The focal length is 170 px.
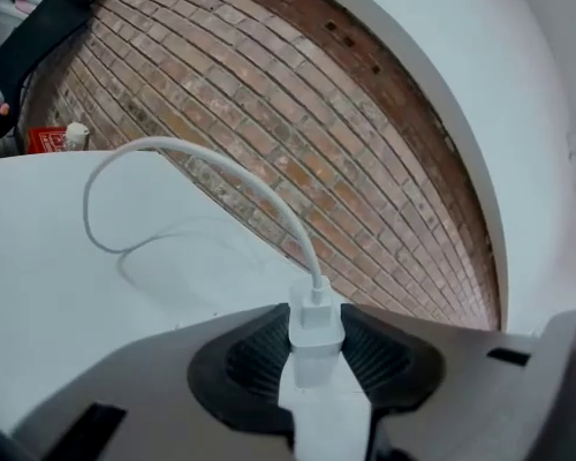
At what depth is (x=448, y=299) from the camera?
2.293 ft

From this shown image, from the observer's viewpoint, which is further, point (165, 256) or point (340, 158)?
point (340, 158)

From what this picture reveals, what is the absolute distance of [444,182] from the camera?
478mm

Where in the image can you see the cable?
(214,161)

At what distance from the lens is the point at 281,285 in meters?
0.435

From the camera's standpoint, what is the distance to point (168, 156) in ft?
1.512

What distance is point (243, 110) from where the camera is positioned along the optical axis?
0.419 metres

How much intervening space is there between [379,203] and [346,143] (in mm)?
221

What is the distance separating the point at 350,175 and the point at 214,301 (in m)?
0.462

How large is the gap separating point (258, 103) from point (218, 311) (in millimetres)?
497

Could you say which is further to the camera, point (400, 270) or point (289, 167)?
point (400, 270)

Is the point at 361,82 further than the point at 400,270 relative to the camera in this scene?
No

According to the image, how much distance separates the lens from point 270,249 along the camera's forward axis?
21.08 inches

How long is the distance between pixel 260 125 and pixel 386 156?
0.387 metres

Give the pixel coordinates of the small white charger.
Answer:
[317, 331]

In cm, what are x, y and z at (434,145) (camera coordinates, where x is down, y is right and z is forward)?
(-29.4, 50.2, 43.3)

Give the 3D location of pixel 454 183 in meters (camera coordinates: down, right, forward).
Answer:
(-0.176, 0.640, 0.477)

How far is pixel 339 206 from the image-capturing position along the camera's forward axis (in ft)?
1.680

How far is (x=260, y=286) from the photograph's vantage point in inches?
14.87
